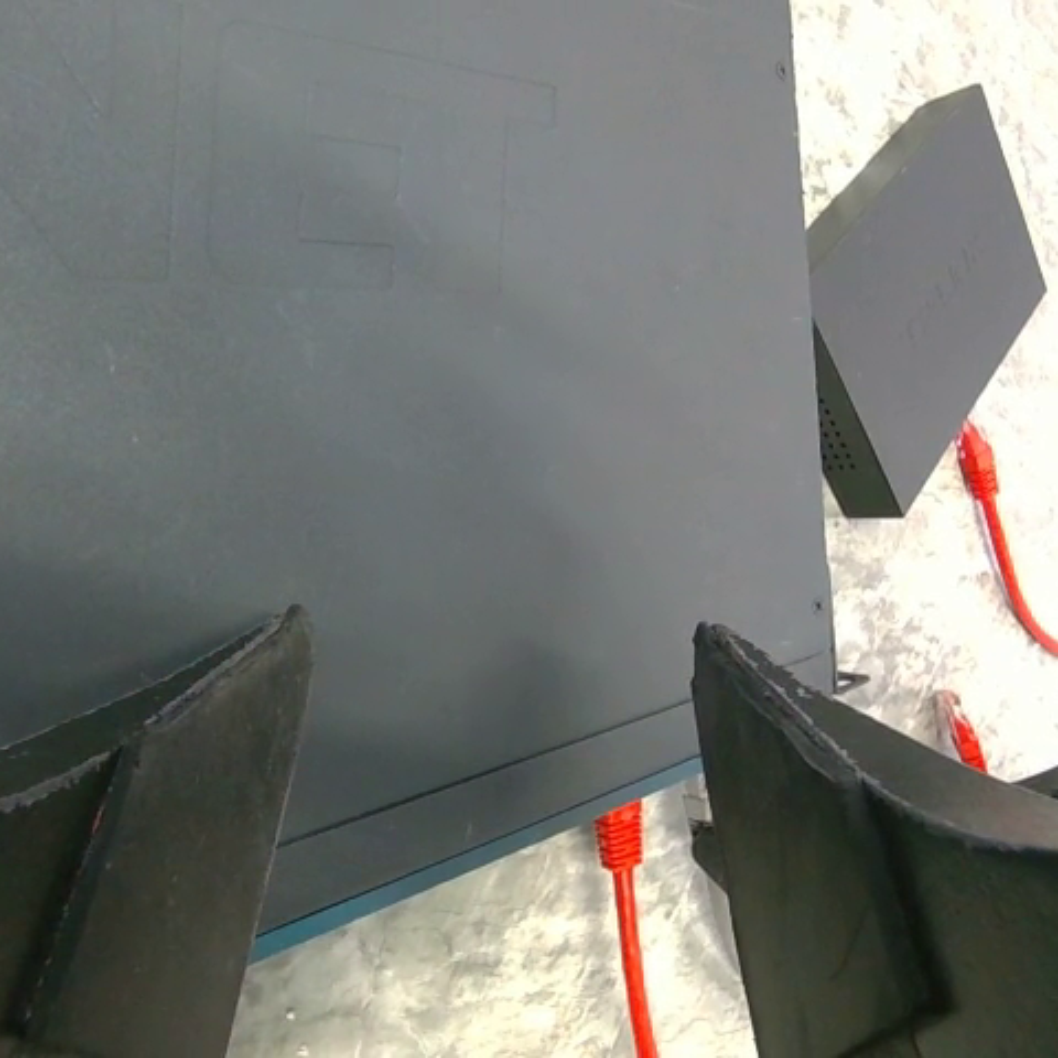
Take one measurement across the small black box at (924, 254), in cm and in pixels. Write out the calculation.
True size: about 14.2 cm
Opposite edges: (914, 113), (939, 458)
Apparent size = sqrt((939 - 914)^2 + (458 - 113)^2) = 346 px
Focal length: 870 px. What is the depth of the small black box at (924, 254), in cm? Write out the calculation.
Distance from the camera = focal length * true size / apparent size = 870 * 14.2 / 346 = 35.7 cm
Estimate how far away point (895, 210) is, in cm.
31.4
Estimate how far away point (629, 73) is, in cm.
21.0
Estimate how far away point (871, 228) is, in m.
0.304
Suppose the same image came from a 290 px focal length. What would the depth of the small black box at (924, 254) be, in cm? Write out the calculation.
Distance from the camera = focal length * true size / apparent size = 290 * 14.2 / 346 = 11.9 cm
